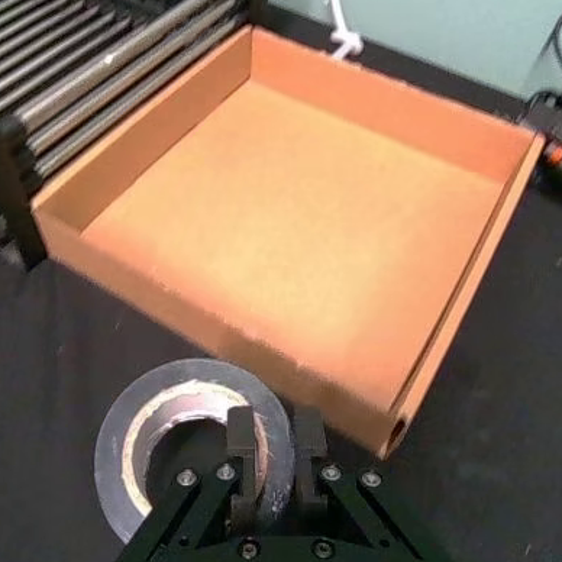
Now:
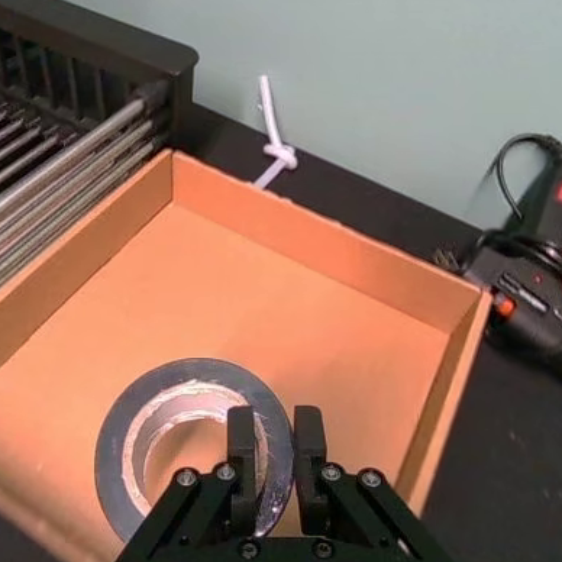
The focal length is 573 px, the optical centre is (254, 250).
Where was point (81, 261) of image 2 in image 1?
[178, 118]
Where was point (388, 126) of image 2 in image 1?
[449, 6]
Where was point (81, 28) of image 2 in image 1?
out of view
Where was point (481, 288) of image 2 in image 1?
[534, 134]
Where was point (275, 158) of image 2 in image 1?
[342, 43]
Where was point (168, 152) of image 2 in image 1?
[249, 28]
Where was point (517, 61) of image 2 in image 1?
out of view
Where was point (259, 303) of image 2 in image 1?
[331, 158]
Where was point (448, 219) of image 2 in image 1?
[504, 94]
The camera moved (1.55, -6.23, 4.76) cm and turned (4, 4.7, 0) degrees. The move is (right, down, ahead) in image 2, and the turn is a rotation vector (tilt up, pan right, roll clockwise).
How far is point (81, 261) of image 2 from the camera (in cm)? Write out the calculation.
In image 1: (178, 118)
Lens distortion: small
Without the rotation = (178, 118) rotated by (-4, -4.7, 0) degrees = (131, 158)
Disparity in y = 158 − 261 = -103 px
Pixels from centre = 158 − 250 = -92 px
Depth = (focal length × move down − pixels from centre × move ahead) ÷ disparity = (573 × (-6.23) − (-92) × 4.76) ÷ (-103) = (-3569.79 − (-437.92)) ÷ (-103) = -3131.87 ÷ (-103) = 30.4 cm
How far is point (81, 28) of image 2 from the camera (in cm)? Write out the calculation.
In image 1: out of view, so can't triangulate
Estimated depth ≈ 33.2 cm
